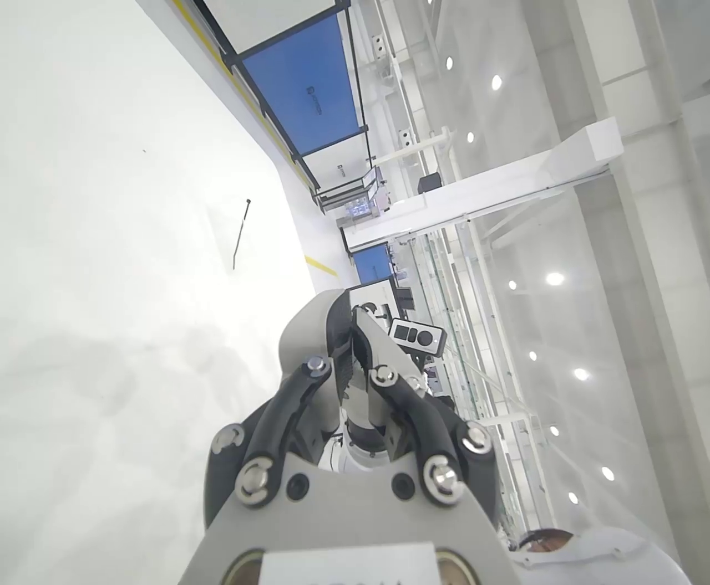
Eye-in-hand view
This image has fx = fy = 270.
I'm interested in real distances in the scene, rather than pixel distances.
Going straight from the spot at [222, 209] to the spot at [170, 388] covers 10.2 inches.
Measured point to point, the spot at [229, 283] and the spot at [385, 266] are 186.1 inches apart.
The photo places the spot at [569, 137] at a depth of 107.2 inches.
